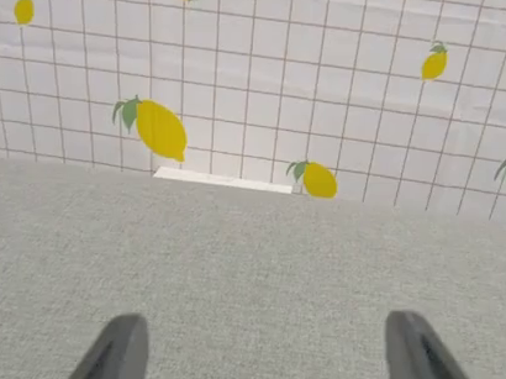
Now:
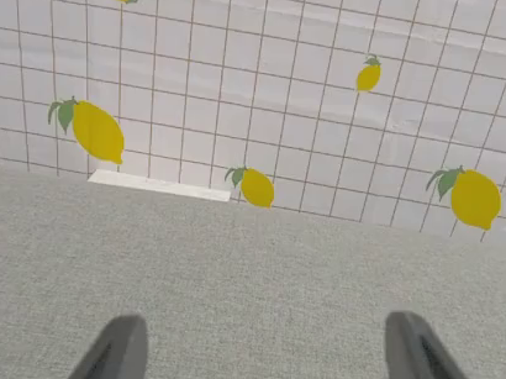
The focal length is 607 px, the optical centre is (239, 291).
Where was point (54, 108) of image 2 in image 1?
[118, 107]
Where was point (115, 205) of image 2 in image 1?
[199, 201]
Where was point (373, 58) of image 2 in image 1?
[439, 45]
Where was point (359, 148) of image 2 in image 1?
[425, 138]
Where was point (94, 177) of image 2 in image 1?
[159, 174]
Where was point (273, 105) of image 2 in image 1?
[336, 97]
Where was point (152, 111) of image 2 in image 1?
[214, 107]
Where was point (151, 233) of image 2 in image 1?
[235, 229]
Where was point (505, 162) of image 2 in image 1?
out of view
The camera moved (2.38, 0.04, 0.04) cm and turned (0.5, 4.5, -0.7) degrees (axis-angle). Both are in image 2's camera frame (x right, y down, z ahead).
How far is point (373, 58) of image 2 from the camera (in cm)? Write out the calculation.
Match in image 1: (439, 45)
Lens distortion: small
Without the rotation = (439, 45) rotated by (-0.5, -4.5, 0.7) degrees = (390, 59)
Disparity in x = 390 − 373 = 17 px
Pixels from centre = 390 − 239 = 151 px
Depth = (focal length × move right − pixels from centre × move ahead) / disparity = (607 × 2.38 − 151 × 0.04) / 17 = (1444.66 − 6.04) / 17 = 1438.62 / 17 = 84.6 cm
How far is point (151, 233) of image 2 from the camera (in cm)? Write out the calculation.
Match in image 1: (235, 229)
Lens distortion: small
Without the rotation = (235, 229) rotated by (-0.5, -4.5, 0.7) degrees = (188, 234)
Disparity in x = 188 − 151 = 37 px
Pixels from centre = 188 − 239 = -51 px
Depth = (focal length × move right − pixels from centre × move ahead) / disparity = (607 × 2.38 − (-51) × 0.04) / 37 = (1444.66 − (-2.04)) / 37 = 1446.7 / 37 = 39.1 cm
